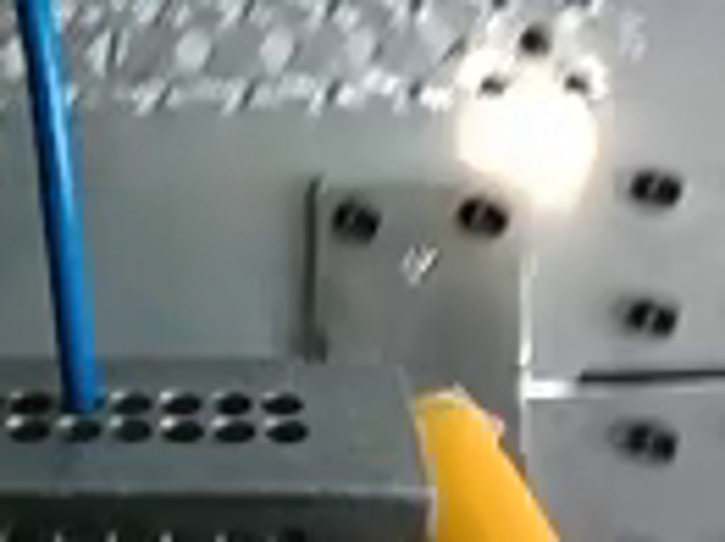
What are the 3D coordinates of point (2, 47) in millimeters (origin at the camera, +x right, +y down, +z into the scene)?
(-82, -51, 372)

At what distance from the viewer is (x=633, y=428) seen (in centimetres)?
41.5

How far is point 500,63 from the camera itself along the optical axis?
1.300 feet

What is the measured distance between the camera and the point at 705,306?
0.414 m

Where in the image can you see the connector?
(124, 461)

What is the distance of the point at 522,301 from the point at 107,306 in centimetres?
9.7

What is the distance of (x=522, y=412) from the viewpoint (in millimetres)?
404

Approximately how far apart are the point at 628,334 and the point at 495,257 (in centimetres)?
4.0

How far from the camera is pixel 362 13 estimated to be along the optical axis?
38.7cm

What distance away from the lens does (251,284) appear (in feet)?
1.286

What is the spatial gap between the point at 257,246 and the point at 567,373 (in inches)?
3.17

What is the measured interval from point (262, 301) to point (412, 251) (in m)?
0.037

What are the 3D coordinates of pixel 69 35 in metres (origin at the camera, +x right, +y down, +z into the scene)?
(-0.067, -0.054, 0.375)

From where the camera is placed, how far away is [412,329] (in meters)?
0.395

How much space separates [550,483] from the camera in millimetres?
414
